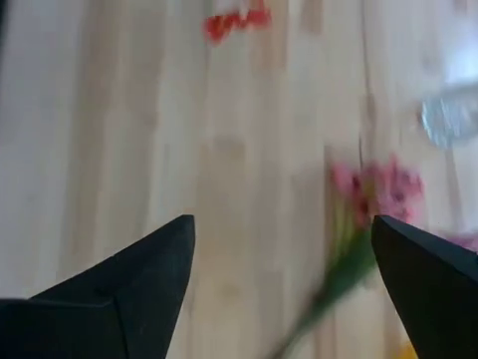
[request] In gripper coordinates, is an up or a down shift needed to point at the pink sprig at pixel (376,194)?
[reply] down
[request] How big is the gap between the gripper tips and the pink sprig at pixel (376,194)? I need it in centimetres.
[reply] 20.0 cm
